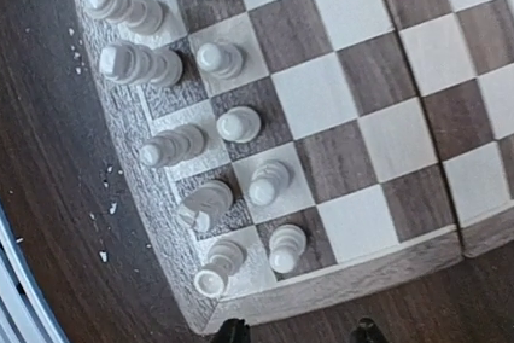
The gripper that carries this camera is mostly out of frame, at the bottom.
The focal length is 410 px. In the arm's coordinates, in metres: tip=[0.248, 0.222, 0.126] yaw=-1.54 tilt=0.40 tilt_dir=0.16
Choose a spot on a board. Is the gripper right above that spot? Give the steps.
Board: pixel (372, 60)
Where the gripper would land: (309, 233)
Error right in the picture ≈ 0.029 m
Error up in the picture ≈ 0.077 m
Picture right, in the arm's axes = (cos(yaw), sin(yaw)) = (cos(-1.54), sin(-1.54)) = (0.031, -1.000)
Picture up, in the arm's axes = (-sin(yaw), cos(yaw)) = (1.000, 0.031)
Move = error right × picture right + error up × picture up = 0.029 × (0.031, -1.000) + 0.077 × (1.000, 0.031) = (0.078, -0.027) m
Goal = tip + move = (0.248, 0.222) + (0.078, -0.027) = (0.326, 0.195) m
Distance to move = √(0.078² + (-0.027)²) = 0.083 m
Lined up (within 0.02 m)? 0.083 ≥ 0.02, so no
